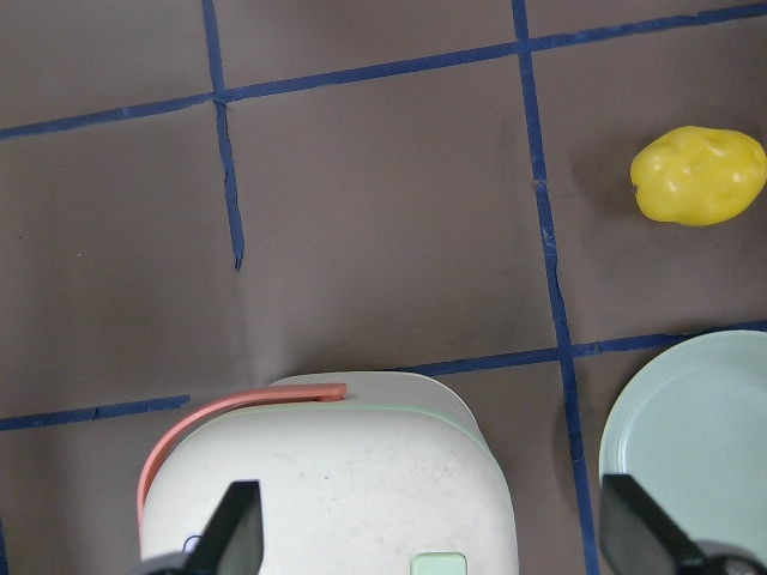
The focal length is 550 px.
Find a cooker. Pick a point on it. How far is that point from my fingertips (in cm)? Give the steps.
Where the fingertips would meet: at (428, 492), depth: about 16.0 cm
Cooker: at (346, 480), depth: about 25.8 cm
Forward = object depth - fingertip depth = 25.8 - 16.0 = 9.8 cm
Right of the fingertips: about -3.1 cm
Down from the fingertips: about 3.2 cm
Straight-line distance = sqrt(forward^2 + right^2 + down^2) = sqrt(9.8^2 + (-3.1)^2 + 3.2^2) = 10.8 cm
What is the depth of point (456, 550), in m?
0.254
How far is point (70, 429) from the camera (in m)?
0.458
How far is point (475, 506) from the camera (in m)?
0.257
